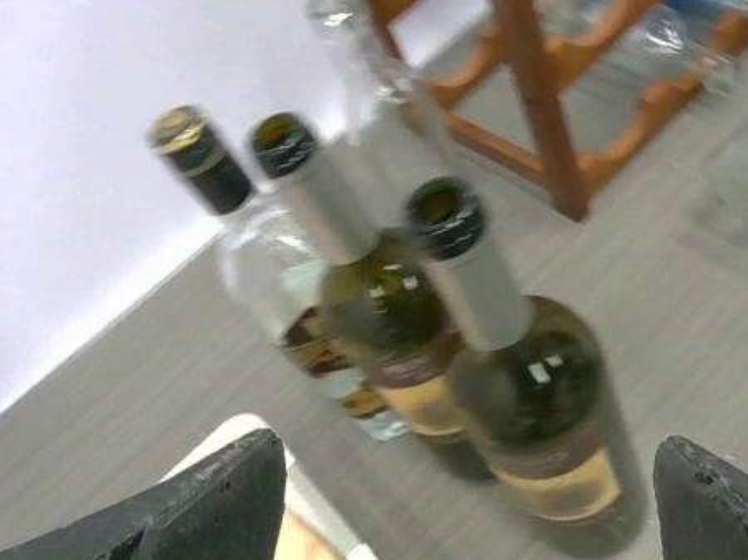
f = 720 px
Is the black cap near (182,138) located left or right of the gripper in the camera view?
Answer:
Left
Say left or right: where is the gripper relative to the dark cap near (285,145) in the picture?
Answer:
Right
